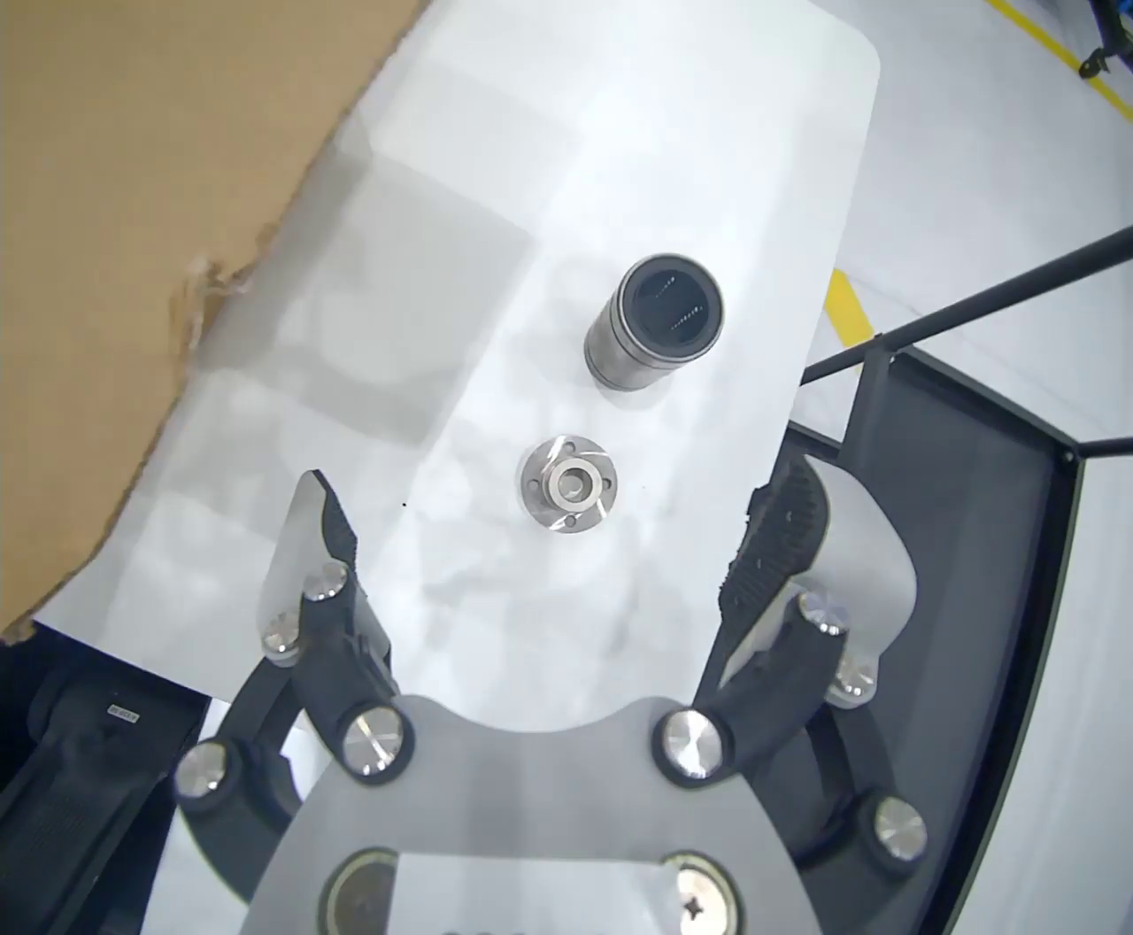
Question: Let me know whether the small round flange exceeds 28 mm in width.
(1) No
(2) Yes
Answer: 2

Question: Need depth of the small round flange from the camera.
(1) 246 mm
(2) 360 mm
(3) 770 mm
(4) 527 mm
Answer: 1

